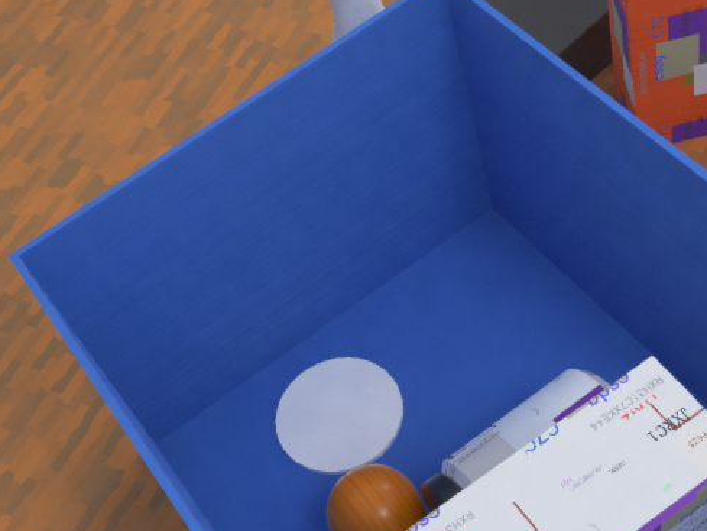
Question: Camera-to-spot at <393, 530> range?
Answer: 0.73 m.

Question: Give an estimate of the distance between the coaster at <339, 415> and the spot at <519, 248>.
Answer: 0.18 m.

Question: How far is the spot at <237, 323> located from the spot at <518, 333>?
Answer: 0.19 m.

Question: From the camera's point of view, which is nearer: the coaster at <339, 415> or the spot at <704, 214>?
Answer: The spot at <704, 214>.

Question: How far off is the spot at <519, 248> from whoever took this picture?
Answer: 0.89 m.

